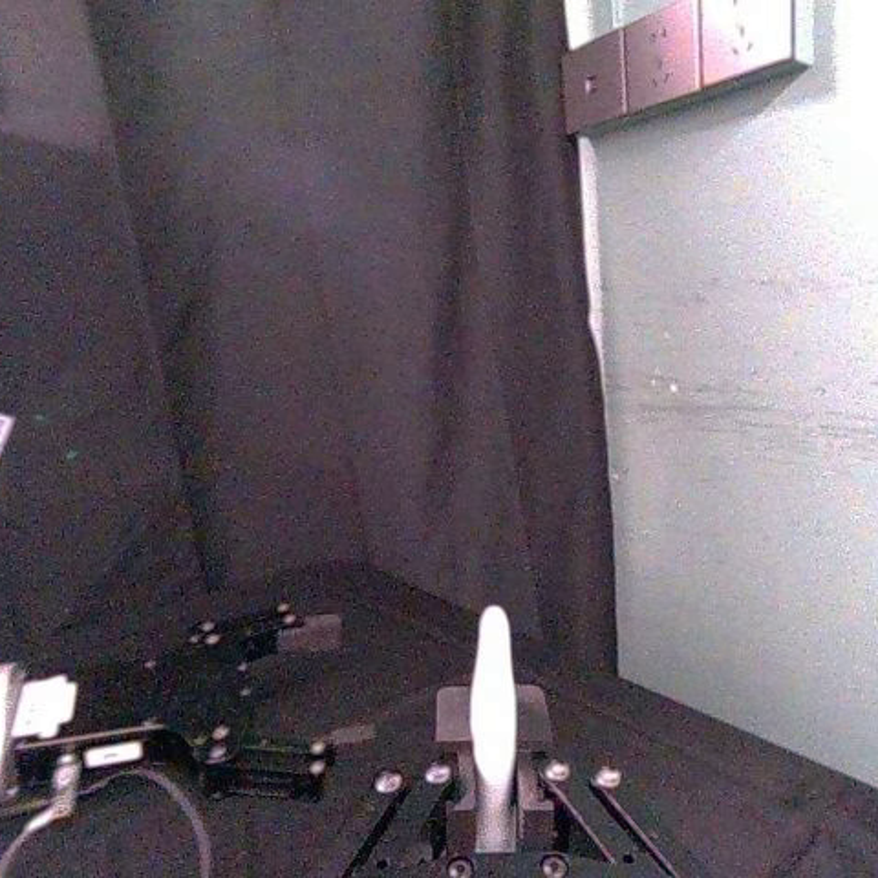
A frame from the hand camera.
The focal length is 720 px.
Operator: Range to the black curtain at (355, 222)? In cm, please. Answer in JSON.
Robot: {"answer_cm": 79.7}
